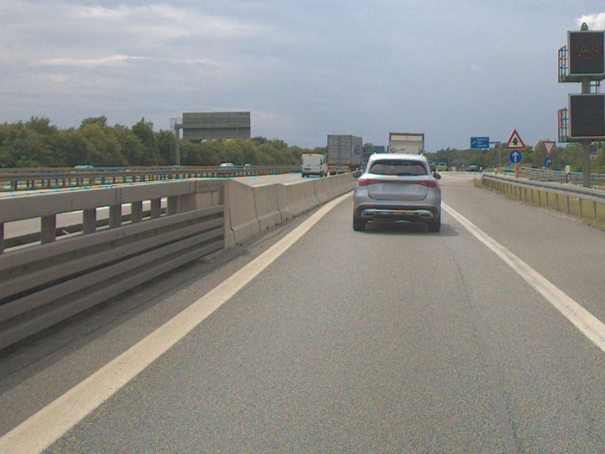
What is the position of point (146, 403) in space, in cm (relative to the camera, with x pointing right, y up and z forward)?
(-97, -106, 731)

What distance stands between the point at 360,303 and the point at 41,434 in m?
5.71

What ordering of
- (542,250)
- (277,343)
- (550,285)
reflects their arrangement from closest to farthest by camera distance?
(277,343)
(550,285)
(542,250)

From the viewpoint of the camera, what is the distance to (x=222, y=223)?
18.4 metres

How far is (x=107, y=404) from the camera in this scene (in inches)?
282

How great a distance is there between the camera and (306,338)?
31.4 feet

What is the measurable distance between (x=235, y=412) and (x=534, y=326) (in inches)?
161

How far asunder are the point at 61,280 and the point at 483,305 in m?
4.32

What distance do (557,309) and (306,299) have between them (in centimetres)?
272

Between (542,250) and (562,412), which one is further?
(542,250)

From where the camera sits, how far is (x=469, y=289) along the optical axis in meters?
13.1

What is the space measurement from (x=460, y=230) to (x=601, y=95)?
19.2 m

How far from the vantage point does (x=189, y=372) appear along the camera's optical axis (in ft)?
26.9

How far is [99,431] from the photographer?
6.51 metres

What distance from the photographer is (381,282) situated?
13.8 meters

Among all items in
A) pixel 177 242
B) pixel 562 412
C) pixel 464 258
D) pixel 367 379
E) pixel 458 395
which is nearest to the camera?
pixel 562 412

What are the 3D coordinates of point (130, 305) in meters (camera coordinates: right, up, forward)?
(-1.75, -0.76, 11.82)

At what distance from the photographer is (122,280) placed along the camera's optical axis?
12.2 meters

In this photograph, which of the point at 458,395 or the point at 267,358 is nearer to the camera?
the point at 458,395

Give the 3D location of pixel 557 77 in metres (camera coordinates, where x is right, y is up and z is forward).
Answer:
(10.02, 5.62, 42.97)

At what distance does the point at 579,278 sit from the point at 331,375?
7411mm

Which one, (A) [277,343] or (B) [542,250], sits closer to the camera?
(A) [277,343]

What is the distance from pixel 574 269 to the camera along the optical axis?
15.6m
